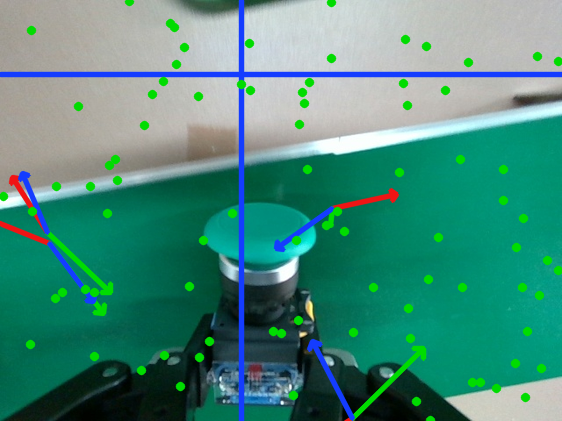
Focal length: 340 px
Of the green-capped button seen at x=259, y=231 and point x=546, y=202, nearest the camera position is the green-capped button seen at x=259, y=231.
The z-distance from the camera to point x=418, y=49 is 0.198 m.
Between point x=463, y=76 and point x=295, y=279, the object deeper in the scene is point x=463, y=76.
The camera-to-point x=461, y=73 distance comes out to 0.204 m.
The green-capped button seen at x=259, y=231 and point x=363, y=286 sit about 0.067 m from each other.
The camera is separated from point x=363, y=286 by 0.164 m.
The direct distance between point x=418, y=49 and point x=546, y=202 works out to 0.109 m.
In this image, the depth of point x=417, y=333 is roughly 0.175 m.
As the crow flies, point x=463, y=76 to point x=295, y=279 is 0.168 m.
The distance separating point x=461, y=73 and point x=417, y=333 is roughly 0.155 m.
